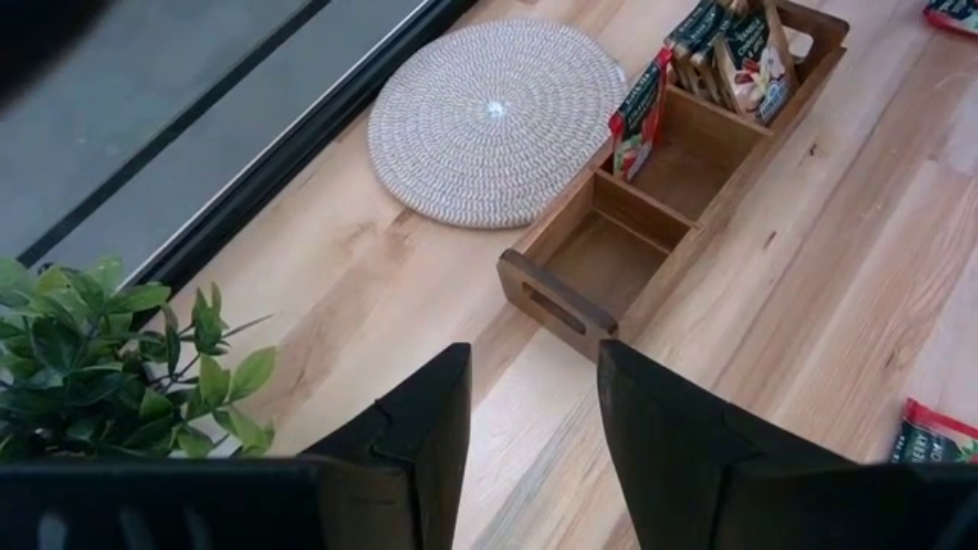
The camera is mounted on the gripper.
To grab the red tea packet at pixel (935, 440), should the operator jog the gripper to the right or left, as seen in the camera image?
Right.
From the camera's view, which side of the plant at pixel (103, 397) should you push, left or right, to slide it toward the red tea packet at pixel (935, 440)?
Left.
